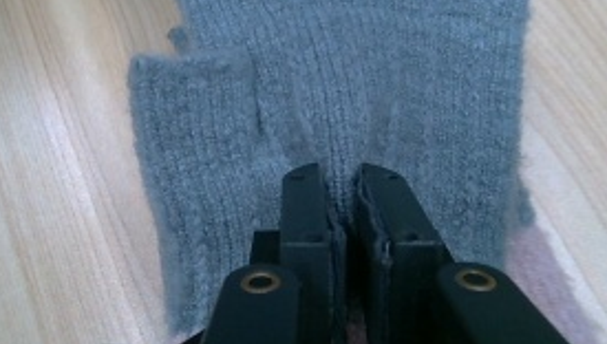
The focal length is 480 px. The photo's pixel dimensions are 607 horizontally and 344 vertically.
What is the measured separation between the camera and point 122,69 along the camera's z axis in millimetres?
159

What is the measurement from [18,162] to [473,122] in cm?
13.6

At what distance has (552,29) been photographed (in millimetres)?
169

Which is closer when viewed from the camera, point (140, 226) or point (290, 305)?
point (290, 305)

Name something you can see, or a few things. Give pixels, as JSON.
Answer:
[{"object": "grey glove", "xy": [349, 36]}]

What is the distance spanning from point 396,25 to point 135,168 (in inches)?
3.60

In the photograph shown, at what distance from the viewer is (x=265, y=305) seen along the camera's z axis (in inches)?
2.48

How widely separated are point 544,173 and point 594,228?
2.3 cm

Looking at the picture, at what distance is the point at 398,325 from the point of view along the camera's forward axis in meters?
0.08

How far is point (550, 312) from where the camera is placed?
148 mm

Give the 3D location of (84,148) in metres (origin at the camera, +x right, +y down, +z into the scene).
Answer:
(-0.070, -0.007, 0.152)

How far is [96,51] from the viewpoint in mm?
160

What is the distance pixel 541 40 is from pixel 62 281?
0.18m

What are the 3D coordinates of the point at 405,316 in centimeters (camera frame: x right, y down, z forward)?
(1.6, 2.3, 7.6)

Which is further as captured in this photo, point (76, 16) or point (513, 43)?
point (76, 16)

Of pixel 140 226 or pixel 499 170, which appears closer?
pixel 499 170

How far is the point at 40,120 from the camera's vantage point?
0.15 meters

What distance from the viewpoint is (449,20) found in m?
0.11
